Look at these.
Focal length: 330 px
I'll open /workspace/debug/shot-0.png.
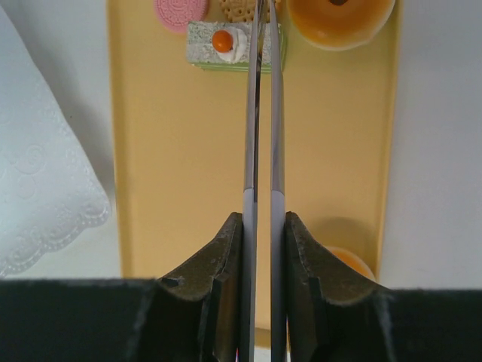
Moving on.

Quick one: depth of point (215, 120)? About 26.2 cm.
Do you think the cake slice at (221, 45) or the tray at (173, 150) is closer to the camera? The cake slice.
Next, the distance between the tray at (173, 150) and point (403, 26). About 19.6 cm.
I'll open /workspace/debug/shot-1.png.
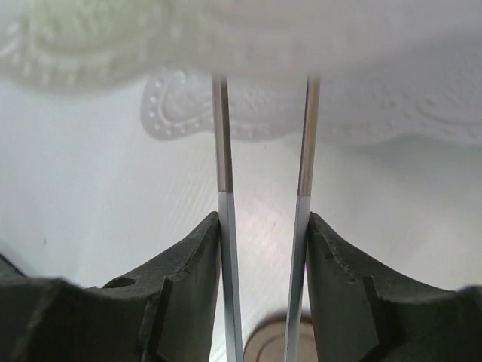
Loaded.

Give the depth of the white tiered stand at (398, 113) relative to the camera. About 15.8 cm.
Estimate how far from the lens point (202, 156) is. About 21.6 cm.
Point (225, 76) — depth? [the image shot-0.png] About 25.4 cm.
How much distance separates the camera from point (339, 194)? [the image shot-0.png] About 24.2 cm.
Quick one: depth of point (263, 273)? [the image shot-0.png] About 26.8 cm.
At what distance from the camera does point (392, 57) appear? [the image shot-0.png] About 21.5 cm.
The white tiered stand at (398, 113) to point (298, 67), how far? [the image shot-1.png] About 5.8 cm.
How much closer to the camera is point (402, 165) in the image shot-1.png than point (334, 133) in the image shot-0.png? 7.0 cm.
